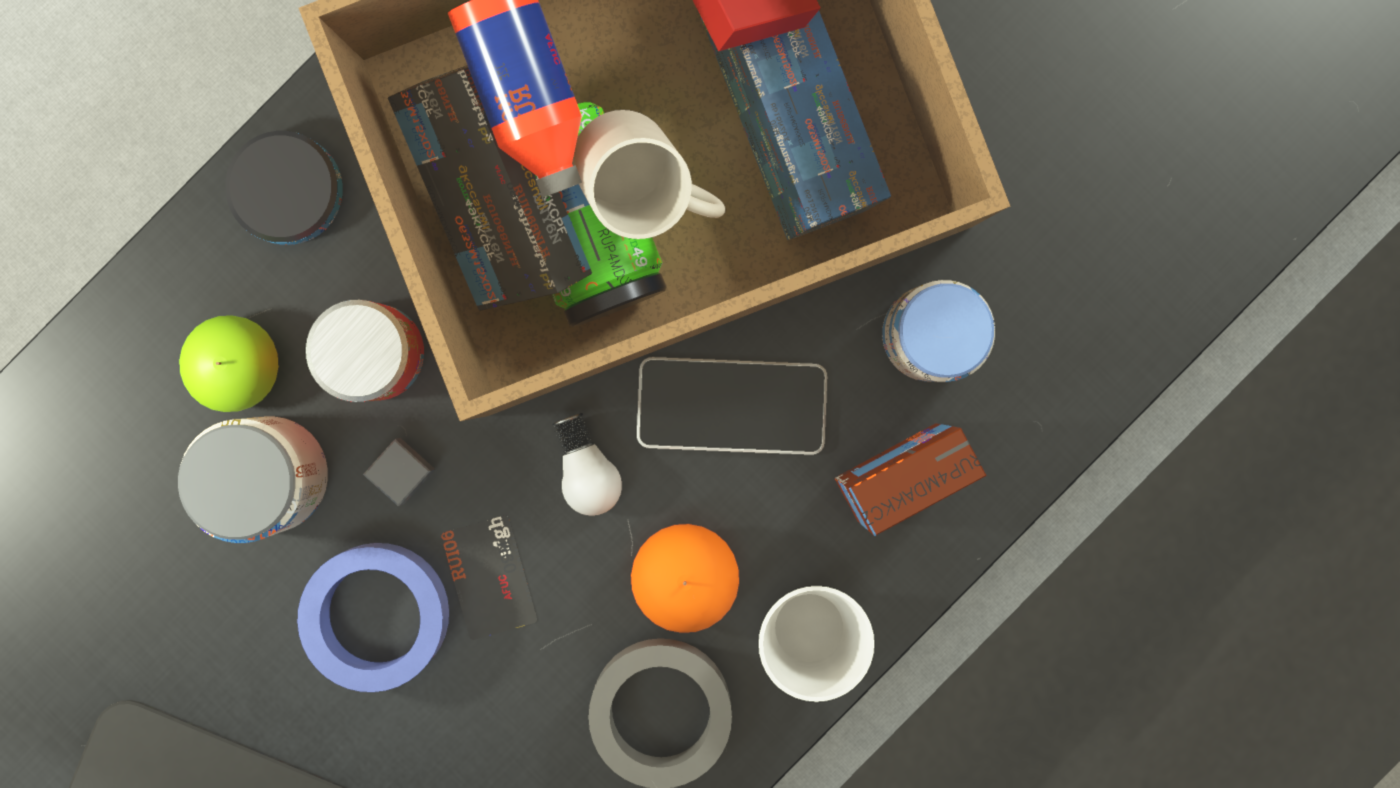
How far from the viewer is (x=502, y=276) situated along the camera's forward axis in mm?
1730

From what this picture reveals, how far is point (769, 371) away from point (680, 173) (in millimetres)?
208

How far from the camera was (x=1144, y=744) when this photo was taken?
177.9 cm

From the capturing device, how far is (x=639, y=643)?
70.85 inches

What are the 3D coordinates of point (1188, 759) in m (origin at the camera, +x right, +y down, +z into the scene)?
(0.345, 0.258, 1.659)

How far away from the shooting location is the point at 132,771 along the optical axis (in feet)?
5.91

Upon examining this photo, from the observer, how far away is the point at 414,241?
1646 mm

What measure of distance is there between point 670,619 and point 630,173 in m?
0.33

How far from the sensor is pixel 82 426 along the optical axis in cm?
180.8

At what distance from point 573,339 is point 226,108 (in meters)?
0.97

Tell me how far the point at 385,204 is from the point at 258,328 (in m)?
0.23

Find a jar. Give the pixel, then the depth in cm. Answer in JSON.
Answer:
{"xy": [939, 332], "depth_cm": 167.9}

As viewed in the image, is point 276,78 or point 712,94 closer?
point 712,94

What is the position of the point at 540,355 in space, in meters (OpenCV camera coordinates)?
(-0.123, -0.030, 1.806)

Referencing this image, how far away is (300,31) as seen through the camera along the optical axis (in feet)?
8.61

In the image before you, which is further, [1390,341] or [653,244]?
[1390,341]

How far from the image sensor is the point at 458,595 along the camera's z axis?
5.935 feet

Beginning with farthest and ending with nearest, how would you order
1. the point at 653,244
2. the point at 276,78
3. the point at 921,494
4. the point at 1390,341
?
the point at 276,78
the point at 1390,341
the point at 653,244
the point at 921,494
